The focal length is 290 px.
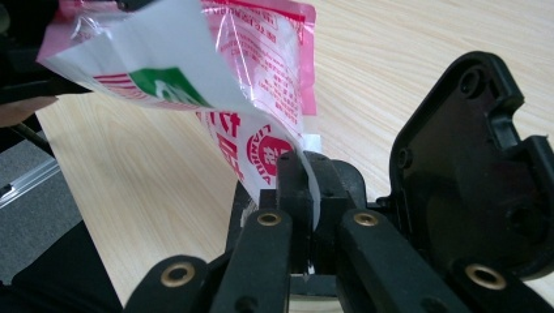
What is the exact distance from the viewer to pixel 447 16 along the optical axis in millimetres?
347

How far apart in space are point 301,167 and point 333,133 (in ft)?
0.626

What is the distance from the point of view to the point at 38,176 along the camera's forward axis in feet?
3.664

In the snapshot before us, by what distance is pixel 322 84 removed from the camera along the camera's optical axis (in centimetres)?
31.7

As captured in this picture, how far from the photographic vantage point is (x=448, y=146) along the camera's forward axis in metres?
0.104

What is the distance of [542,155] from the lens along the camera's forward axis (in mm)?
67

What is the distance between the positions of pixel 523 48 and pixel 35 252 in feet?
4.311

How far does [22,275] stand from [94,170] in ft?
0.588

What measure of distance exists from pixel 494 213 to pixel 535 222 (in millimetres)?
12

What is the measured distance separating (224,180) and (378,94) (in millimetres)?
181

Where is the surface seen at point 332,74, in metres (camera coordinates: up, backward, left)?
(0.092, -0.322, -0.064)

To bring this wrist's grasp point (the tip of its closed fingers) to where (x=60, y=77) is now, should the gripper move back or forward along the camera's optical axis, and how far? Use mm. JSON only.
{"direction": "forward", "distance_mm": 30}

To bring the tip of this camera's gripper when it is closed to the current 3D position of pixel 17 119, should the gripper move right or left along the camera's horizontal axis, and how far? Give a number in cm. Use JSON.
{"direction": "left", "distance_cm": 14.8}

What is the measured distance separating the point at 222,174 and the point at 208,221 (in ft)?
0.155

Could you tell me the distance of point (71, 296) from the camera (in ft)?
1.033

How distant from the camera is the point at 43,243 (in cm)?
95.3

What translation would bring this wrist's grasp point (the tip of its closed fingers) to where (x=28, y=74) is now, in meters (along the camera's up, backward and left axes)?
(0.045, -0.022, 0.127)

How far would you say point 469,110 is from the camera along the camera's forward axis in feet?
0.308

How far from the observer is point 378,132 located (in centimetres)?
27.1

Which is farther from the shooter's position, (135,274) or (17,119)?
(135,274)

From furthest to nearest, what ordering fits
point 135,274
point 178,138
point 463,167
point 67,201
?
point 67,201, point 178,138, point 135,274, point 463,167

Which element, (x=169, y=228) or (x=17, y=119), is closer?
(x=17, y=119)

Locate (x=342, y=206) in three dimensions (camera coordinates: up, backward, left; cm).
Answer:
(-1.4, -7.7, -1.8)

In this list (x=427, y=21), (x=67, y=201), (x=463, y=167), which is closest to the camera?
(x=463, y=167)

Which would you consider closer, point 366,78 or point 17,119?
point 17,119

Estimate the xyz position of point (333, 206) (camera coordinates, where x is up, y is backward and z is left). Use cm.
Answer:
(-1.4, -7.7, -1.6)

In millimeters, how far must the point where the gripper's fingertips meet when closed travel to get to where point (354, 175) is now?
54
